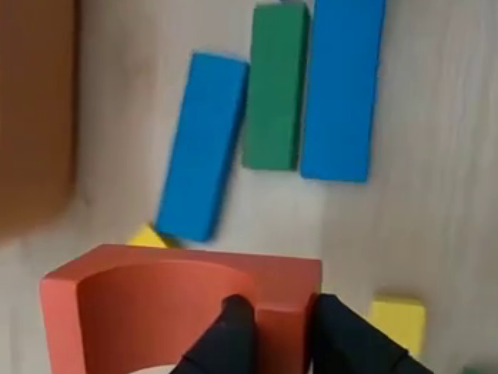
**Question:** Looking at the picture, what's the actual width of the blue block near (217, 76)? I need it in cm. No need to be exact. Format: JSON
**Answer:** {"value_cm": 3}

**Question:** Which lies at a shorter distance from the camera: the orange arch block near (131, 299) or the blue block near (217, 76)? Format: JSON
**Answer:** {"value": "orange arch block"}

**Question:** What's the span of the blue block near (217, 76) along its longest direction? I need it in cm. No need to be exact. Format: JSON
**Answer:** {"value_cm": 9}

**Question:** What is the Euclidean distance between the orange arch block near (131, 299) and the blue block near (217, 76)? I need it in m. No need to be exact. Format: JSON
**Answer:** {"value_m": 0.15}

